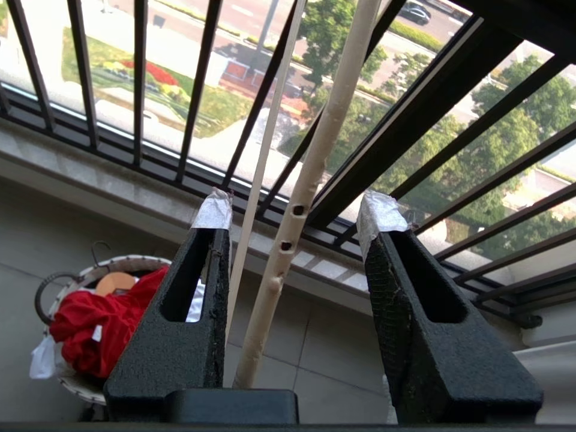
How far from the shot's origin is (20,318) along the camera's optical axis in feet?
3.693

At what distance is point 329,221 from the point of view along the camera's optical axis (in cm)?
114.2

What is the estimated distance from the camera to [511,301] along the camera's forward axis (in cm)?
129.8

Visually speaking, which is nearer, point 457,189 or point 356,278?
point 457,189

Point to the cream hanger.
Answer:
(293, 239)

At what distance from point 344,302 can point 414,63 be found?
0.878 metres

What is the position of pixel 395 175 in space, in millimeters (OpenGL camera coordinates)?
(255, 95, -939)

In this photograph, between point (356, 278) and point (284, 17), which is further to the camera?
point (356, 278)

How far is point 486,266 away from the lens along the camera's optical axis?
114.5cm

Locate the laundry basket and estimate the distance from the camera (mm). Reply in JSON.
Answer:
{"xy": [76, 383], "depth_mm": 841}

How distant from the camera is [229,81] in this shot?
792 millimetres

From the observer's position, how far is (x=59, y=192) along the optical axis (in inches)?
46.05

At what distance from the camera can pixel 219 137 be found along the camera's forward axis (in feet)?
3.180

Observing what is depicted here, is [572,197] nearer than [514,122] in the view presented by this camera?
No

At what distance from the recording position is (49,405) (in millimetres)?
1072

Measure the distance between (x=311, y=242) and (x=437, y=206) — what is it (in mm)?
374

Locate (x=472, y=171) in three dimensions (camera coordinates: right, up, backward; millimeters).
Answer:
(390, 93, -846)

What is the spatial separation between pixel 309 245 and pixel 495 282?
0.607 m

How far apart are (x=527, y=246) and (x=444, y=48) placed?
660mm

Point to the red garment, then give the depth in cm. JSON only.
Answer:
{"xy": [98, 327], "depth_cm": 79.8}
